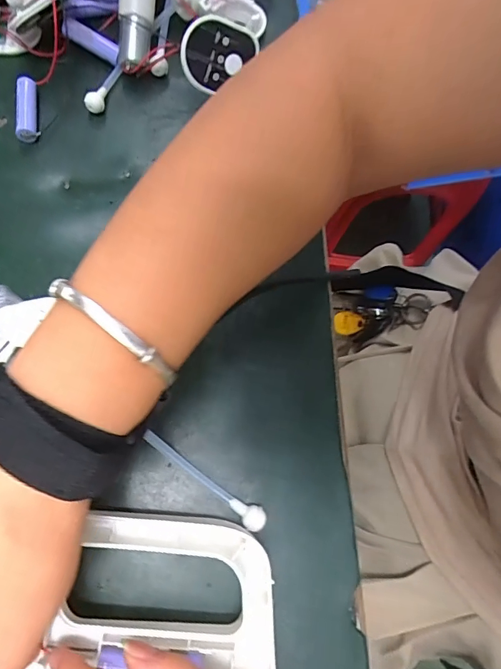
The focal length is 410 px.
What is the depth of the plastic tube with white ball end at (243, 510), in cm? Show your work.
Edge pixels: (147, 429), (263, 529)
Physical span ≈ 9.0 cm
Span in pixels = √((263 - 147)² + (529 - 429)²) = 153 px
Distance = focal length · physical span / span in pixels = 410 · 9.0 / 153 = 24.1 cm
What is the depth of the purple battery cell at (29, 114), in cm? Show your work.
Edge pixels: (27, 76), (27, 144)
Physical span ≈ 5.1 cm
Span in pixels = 144 - 76 = 68 px
Distance = focal length · physical span / span in pixels = 410 · 5.1 / 68 = 30.8 cm
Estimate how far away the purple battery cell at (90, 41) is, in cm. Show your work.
Edge pixels: (62, 23), (117, 56)
Physical span ≈ 5.1 cm
Span in pixels = √((117 - 62)² + (56 - 23)²) = 64 px
Distance = focal length · physical span / span in pixels = 410 · 5.1 / 64 = 32.7 cm
